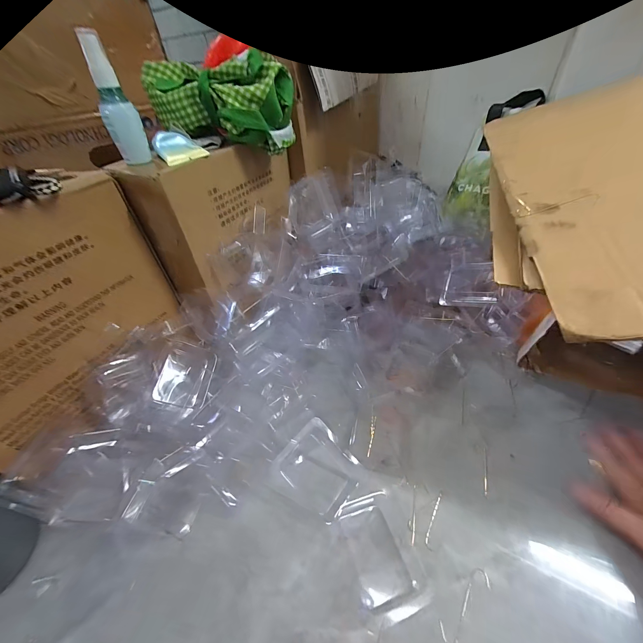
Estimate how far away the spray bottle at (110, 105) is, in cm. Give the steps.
Endpoints: (76, 28), (144, 164)
Real span: about 17.6 cm
Apparent span = sqrt((144 - 76)^2 + (164 - 28)^2) = 152 px
Focal length: about 280 px
Distance = focal length * real span / apparent span = 280 * 17.6 / 152 = 32.4 cm
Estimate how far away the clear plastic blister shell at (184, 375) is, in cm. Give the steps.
Endpoints: (190, 343), (173, 407)
Real span: about 8.6 cm
Apparent span = sqrt((190 - 173)^2 + (407 - 343)^2) = 66 px
Distance = focal length * real span / apparent span = 280 * 8.6 / 66 = 36.5 cm
